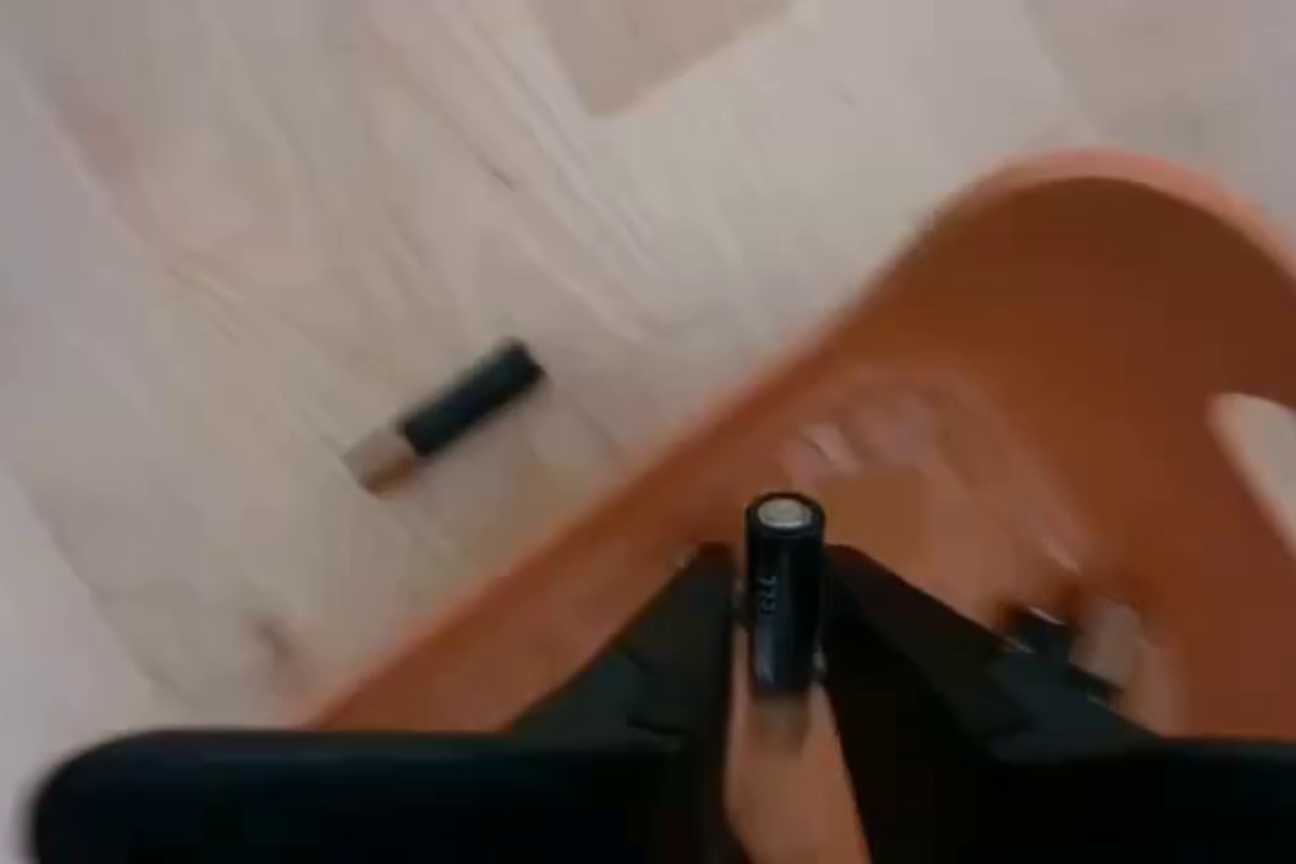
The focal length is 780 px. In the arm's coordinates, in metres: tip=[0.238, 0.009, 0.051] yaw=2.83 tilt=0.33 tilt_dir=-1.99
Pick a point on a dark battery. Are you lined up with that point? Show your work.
Dark battery: pixel (781, 589)
Where the gripper would land: (783, 569)
Gap right in the image ≈ -0.002 m
Gap up in the image ≈ 0.000 m
Image right, in the arm's axes = (cos(yaw), sin(yaw)) = (cos(2.83), sin(2.83)) = (-0.952, 0.307)
Image up, in the arm's axes = (-sin(yaw), cos(yaw)) = (-0.307, -0.952)
Move = gap right × image right + gap up × image up = -0.002 × (-0.952, 0.307) + 0.000 × (-0.307, -0.952) = (0.002, -0.001) m
New position = tip + move = (0.238, 0.009) + (0.002, -0.001) = (0.240, 0.008) m
Distance to move = √(0.002² + (-0.001)²) = 0.002 m
Lined up (within 0.02 m)? 0.002 < 0.02, so yes
